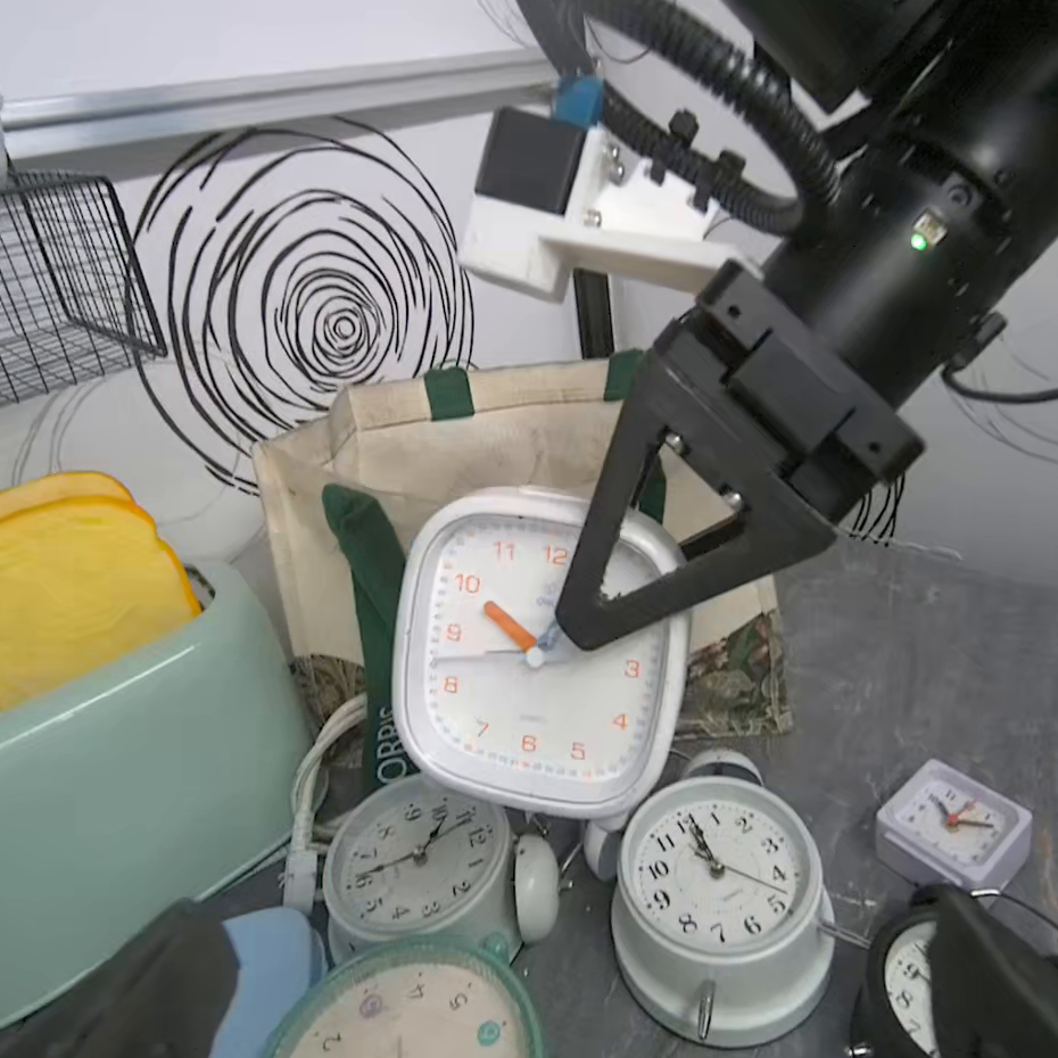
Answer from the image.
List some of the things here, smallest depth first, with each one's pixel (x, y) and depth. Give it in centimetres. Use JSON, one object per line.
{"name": "blue plastic object", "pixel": [579, 100], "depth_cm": 22.8}
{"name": "white round alarm clock", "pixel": [494, 703], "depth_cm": 24.9}
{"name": "white round alarm clock", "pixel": [722, 912], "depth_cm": 37.5}
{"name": "white round alarm clock", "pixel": [419, 857], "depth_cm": 42.3}

